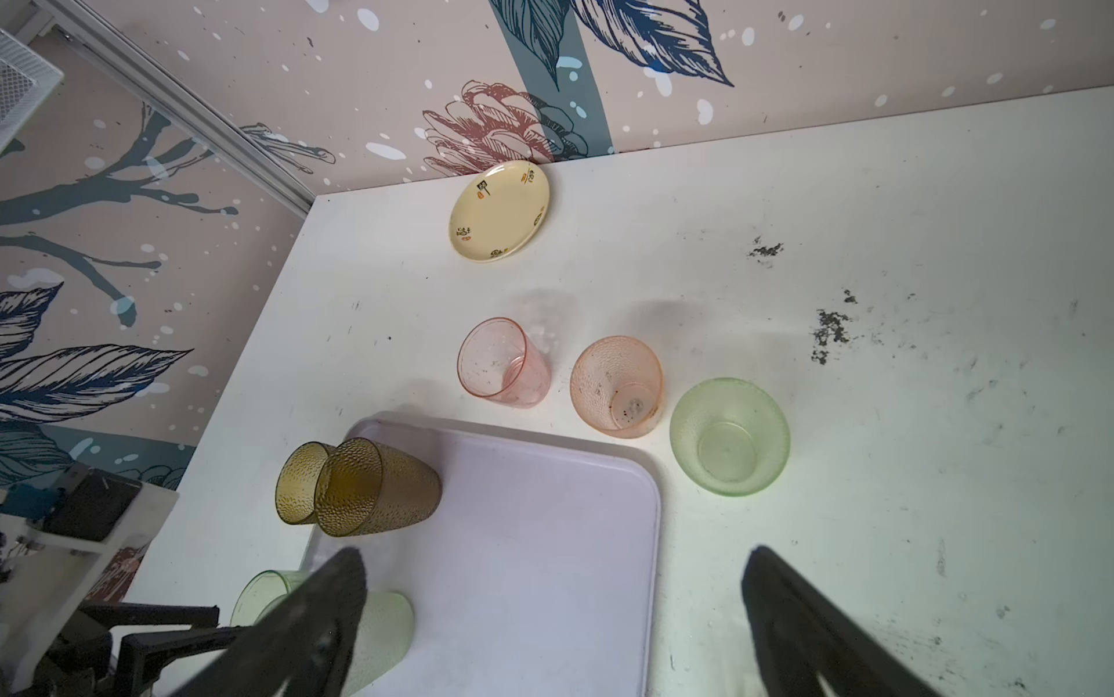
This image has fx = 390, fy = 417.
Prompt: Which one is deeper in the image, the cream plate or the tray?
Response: The more distant is the cream plate.

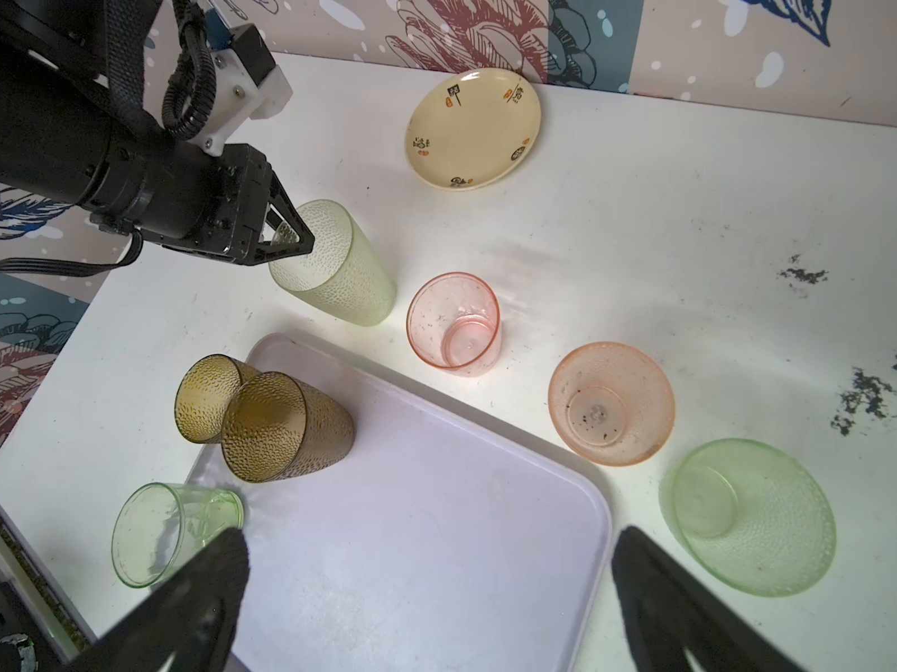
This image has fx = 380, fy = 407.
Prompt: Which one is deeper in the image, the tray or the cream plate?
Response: The more distant is the cream plate.

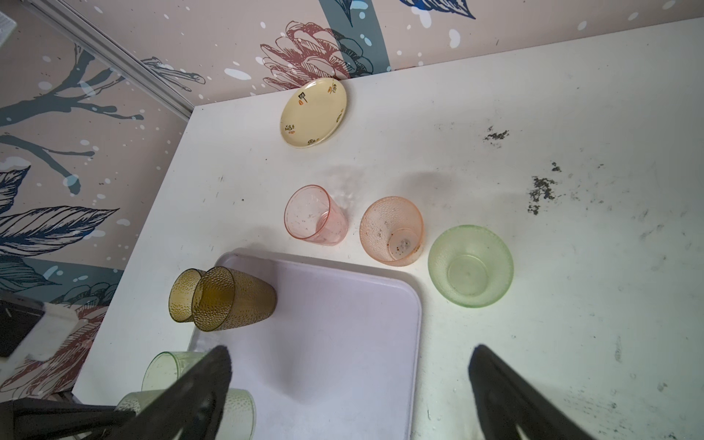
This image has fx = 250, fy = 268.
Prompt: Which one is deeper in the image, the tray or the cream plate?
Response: The more distant is the cream plate.

